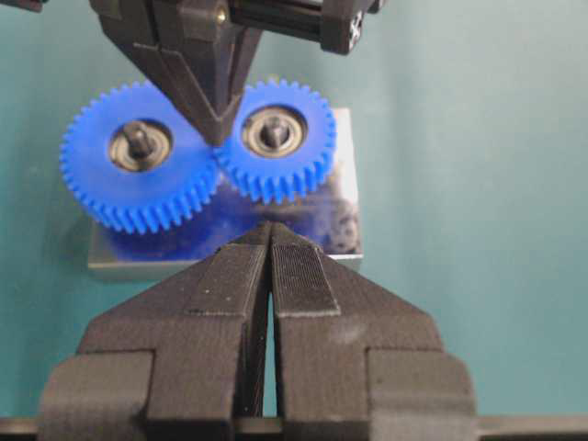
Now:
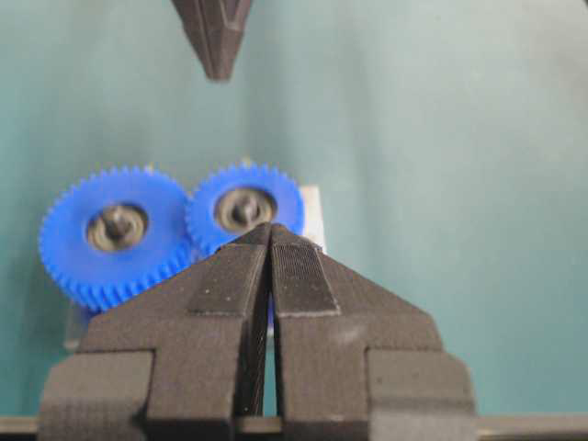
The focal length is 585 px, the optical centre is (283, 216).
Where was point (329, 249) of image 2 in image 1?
[359, 174]
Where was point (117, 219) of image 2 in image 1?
[140, 137]
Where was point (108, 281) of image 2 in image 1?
[133, 203]
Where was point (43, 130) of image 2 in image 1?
[61, 42]
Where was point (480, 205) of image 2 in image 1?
[519, 132]
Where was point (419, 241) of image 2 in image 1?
[453, 168]
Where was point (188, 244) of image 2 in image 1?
[215, 167]
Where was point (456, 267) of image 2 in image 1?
[491, 197]
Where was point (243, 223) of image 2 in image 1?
[272, 147]
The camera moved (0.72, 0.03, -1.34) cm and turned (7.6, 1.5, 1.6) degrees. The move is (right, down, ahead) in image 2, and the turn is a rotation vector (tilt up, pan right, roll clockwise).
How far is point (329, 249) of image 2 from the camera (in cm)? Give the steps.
Match in image 1: (359, 174)
Lens distortion: small
With the camera's turn undone = (359, 174) rotated by (-7.6, -1.5, -1.6) degrees = (343, 250)
Disparity in x = 343 - 329 = 14 px
Pixels from centre = 343 - 283 = 60 px
Depth = (focal length * move right - pixels from centre * move ahead) / disparity = (585 * 0.72 - 60 * (-1.34)) / 14 = (421.2 - (-80.4)) / 14 = 501.6 / 14 = 35.8 cm
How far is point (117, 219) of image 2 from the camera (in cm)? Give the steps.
Match in image 1: (140, 137)
Lens distortion: small
With the camera's turn undone = (140, 137) rotated by (-7.6, -1.5, -1.6) degrees = (124, 219)
Disparity in x = 124 - 117 = 7 px, too small to triangulate
Depth: about 28.9 cm
